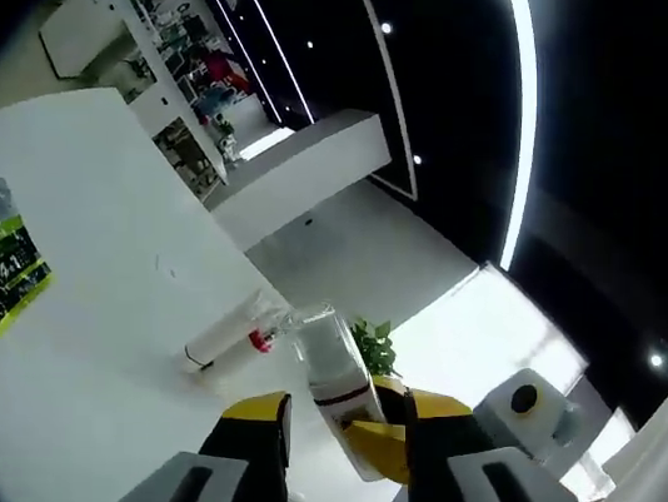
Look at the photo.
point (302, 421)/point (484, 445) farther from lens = point (302, 421)
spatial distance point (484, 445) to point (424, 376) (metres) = 2.539
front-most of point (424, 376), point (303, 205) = point (424, 376)
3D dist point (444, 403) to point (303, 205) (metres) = 2.988
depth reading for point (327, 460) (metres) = 0.463
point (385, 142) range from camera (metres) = 3.027
